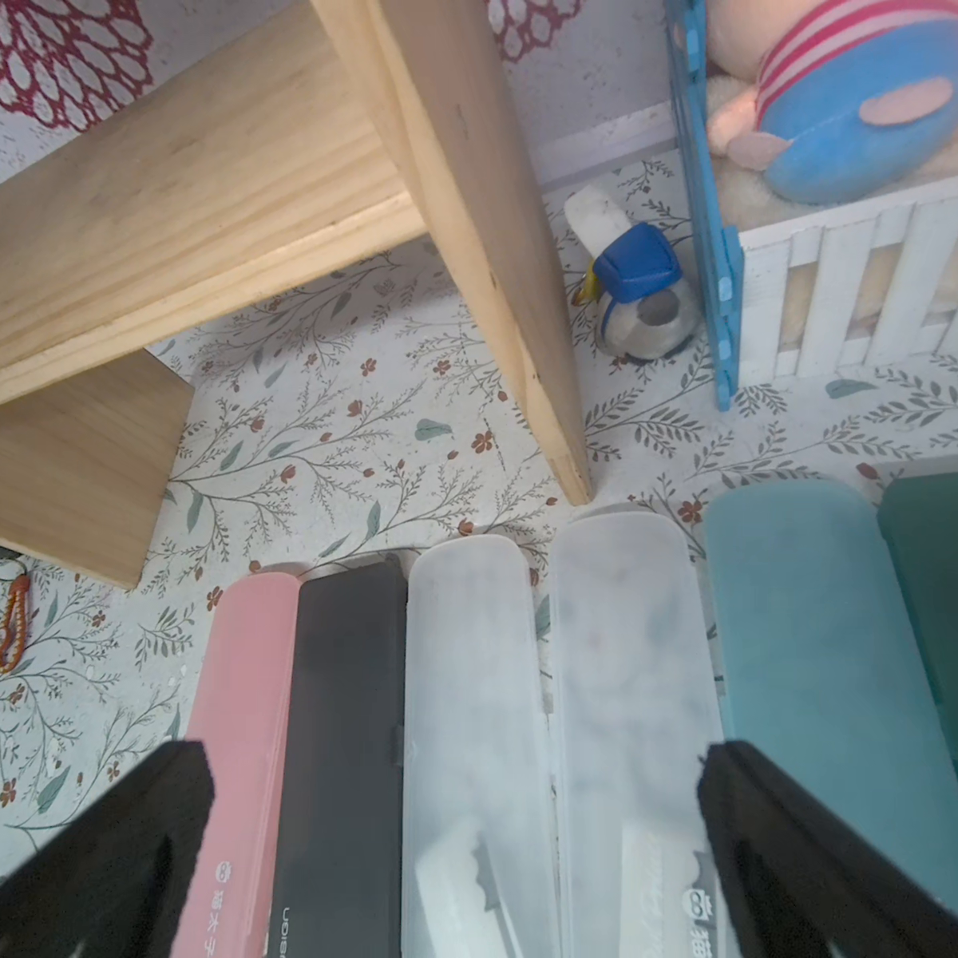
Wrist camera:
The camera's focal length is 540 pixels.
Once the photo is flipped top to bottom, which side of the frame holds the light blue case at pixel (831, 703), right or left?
Right.
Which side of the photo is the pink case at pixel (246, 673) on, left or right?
Left.
